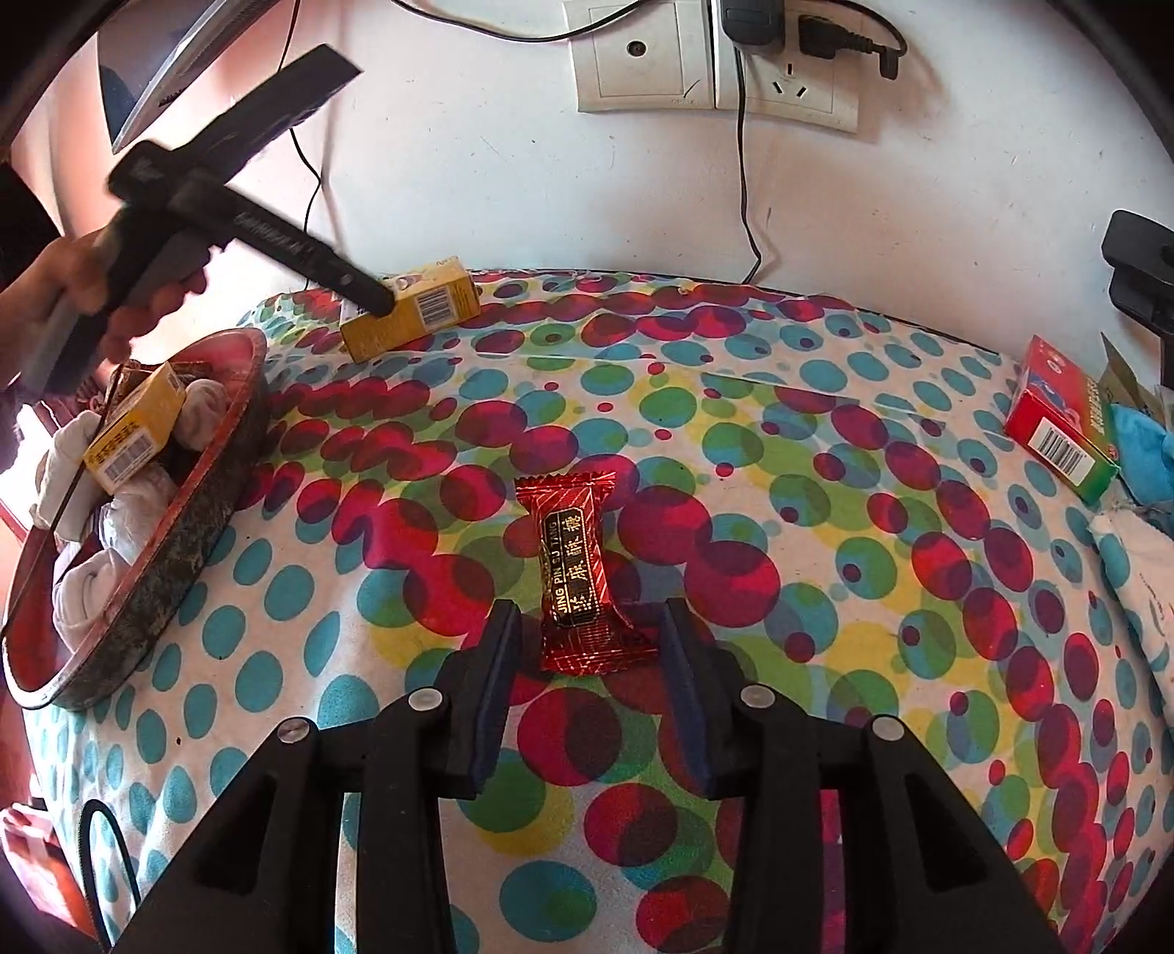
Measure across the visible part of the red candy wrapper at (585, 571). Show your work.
Actual size ~ 6.2 cm
Edges: (572, 473), (600, 674)
Size in pixels = sqrt((600 - 572)**2 + (674 - 473)**2) = 203 px
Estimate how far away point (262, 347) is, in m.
0.213
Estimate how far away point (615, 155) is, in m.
0.225
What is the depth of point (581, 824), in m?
0.094
